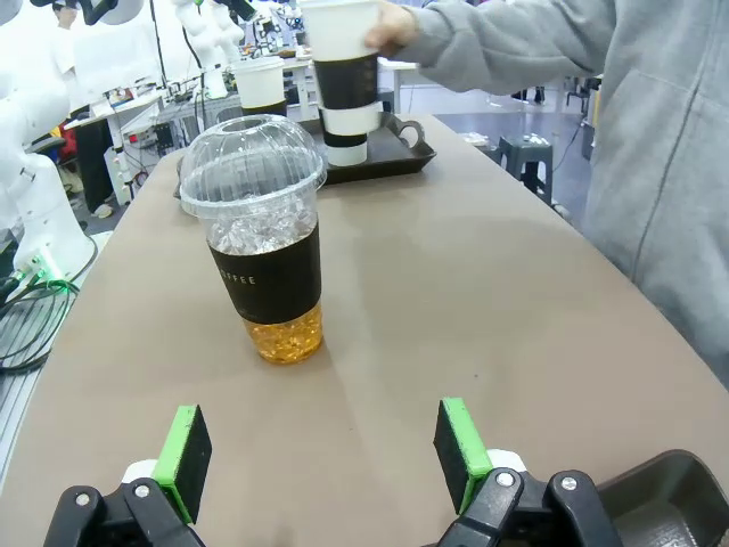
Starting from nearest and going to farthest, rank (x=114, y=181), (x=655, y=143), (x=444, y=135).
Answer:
(x=655, y=143)
(x=444, y=135)
(x=114, y=181)

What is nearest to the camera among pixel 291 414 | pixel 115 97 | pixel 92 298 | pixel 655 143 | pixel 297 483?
pixel 297 483

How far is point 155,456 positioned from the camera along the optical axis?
0.802 ft

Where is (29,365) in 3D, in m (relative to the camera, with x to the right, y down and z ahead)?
(-0.546, 0.134, 0.500)

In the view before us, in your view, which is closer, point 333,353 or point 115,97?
point 333,353

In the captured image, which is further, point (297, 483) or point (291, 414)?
point (291, 414)

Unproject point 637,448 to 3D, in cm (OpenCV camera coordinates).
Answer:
(18.4, 11.2, 22.0)

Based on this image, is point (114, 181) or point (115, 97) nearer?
point (115, 97)

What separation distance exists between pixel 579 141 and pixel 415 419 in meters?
3.96

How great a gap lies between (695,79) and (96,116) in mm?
2447

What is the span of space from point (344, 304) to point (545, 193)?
2.29m

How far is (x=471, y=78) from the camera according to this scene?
1.440ft

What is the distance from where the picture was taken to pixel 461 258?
0.41m

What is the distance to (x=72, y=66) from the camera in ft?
5.35

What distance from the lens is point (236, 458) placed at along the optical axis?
0.805 ft

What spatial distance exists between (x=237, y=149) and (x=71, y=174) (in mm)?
3898

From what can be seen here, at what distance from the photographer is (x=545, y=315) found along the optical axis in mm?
335

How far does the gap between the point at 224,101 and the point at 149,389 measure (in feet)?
6.97

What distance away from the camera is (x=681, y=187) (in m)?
0.30

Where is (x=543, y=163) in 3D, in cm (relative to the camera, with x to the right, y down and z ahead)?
(105.1, -70.0, 220.5)

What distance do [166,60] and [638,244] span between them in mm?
2661

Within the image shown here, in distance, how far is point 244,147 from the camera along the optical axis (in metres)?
0.21

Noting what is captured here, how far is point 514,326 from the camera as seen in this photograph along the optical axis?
1.072 ft
